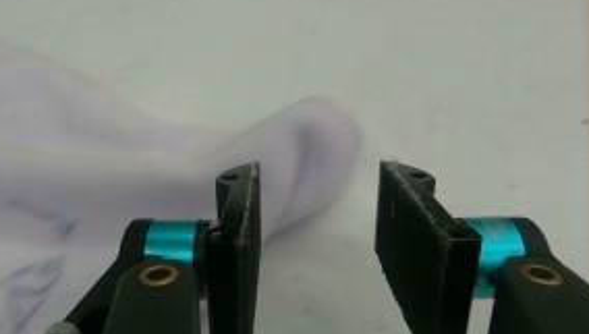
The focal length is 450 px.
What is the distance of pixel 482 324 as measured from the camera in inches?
5.29

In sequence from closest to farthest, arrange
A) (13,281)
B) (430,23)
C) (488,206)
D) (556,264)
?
(556,264)
(13,281)
(488,206)
(430,23)

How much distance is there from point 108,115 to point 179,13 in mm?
74

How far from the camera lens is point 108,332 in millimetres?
55

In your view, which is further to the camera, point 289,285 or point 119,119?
point 119,119

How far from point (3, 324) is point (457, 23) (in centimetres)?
22.7

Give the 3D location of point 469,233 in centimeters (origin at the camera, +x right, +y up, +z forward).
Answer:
(2.8, -1.1, 7.4)

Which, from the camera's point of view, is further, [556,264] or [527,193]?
[527,193]

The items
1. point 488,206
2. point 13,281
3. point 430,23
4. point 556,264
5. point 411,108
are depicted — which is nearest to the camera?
point 556,264

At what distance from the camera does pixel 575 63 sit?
21.2 centimetres

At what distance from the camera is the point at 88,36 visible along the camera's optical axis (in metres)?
0.22

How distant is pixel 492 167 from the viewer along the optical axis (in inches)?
7.04

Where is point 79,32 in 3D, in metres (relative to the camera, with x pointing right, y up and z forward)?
(-0.108, 0.067, 0.223)

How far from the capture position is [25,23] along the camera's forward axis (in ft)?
0.74

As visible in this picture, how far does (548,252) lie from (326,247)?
90mm

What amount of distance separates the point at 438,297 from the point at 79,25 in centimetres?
22.1

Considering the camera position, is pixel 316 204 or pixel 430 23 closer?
pixel 316 204

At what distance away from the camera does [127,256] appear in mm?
74

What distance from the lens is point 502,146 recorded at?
7.28 inches

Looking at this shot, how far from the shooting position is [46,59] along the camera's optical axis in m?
0.21

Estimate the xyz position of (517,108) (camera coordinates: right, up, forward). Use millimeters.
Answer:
(94, 24, 196)

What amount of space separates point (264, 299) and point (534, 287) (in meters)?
0.10
